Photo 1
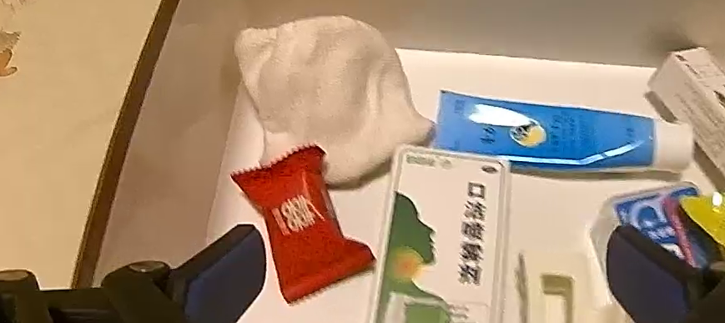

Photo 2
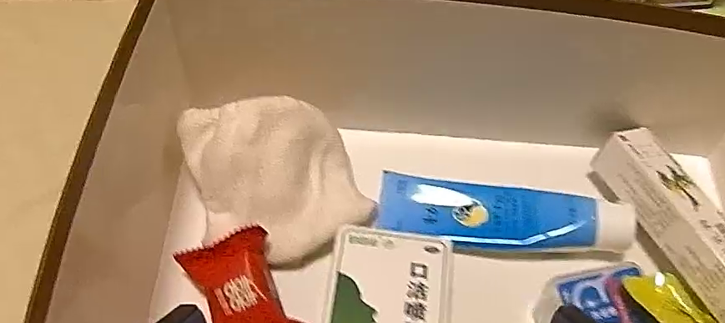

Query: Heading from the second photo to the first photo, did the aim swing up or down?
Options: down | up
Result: down
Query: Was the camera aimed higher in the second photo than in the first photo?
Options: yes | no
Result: yes
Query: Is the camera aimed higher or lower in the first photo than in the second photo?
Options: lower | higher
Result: lower
